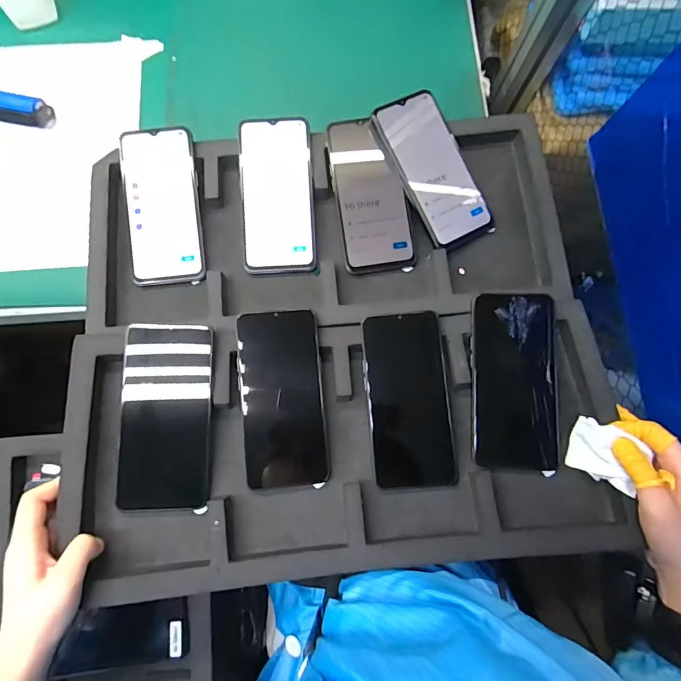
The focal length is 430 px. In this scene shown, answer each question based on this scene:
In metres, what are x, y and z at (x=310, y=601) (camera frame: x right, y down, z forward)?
(-0.032, 0.275, 0.450)

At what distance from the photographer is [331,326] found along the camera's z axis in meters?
0.420

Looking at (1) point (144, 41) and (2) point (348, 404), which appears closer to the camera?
(2) point (348, 404)

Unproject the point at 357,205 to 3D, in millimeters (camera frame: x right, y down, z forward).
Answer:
(18, -143, 456)

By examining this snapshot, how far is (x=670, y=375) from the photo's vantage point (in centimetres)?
38.3

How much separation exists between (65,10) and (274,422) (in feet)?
2.239

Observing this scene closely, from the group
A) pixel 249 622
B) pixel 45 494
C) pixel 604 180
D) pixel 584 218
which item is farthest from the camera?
pixel 584 218

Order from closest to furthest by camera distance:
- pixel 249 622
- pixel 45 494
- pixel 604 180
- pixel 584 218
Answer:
pixel 45 494
pixel 604 180
pixel 249 622
pixel 584 218

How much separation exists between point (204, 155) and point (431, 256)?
0.268 meters

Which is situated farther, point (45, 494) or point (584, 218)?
point (584, 218)

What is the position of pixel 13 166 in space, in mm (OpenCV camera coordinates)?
(-402, -214, 527)

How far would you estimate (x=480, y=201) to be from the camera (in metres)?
0.462

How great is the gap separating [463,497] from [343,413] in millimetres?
133

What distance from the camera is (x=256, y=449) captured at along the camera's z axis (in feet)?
2.685

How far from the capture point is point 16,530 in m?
0.330

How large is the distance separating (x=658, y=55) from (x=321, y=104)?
1.129ft

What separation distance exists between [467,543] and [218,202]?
1.399ft

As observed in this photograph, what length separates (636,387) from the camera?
41.6 centimetres

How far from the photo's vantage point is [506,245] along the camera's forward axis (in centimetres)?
46.5

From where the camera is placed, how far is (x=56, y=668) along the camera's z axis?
416 millimetres

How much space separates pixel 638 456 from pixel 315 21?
2.000 ft

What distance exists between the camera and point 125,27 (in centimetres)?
54.9
